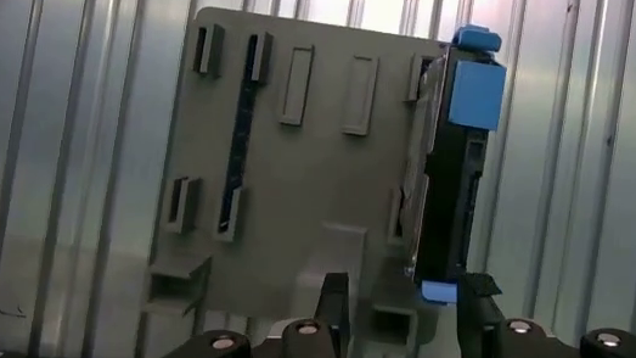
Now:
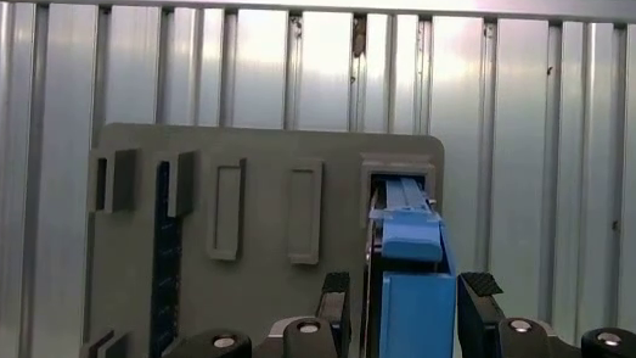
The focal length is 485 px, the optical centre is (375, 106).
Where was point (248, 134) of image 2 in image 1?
[319, 27]
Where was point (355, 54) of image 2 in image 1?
out of view
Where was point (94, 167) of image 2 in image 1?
[194, 36]
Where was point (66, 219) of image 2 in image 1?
[158, 83]
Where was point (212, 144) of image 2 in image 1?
[289, 31]
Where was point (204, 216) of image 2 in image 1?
[276, 89]
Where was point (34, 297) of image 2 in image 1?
[125, 144]
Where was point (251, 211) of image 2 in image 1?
[314, 89]
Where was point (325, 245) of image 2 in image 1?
[372, 124]
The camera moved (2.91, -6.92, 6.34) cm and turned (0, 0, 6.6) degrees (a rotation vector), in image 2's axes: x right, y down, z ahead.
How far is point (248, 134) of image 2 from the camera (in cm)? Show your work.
Match in image 1: (319, 27)
Lens distortion: small
With the camera's turn undone = (319, 27) rotated by (0, 0, -6.6) degrees = (310, 34)
Parallax in y = 34 - 134 = -100 px
Pixels from centre = 34 - 106 = -72 px
Depth = (focal length × move down - pixels from centre × move ahead) / parallax = (485 × (-6.92) - (-72) × 6.34) / (-100) = (-3356.2 - (-456.48)) / (-100) = -2899.72 / (-100) = 29.0 cm
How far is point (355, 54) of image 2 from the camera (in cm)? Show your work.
Match in image 1: out of view, so can't triangulate
Depth ≈ 30.0 cm
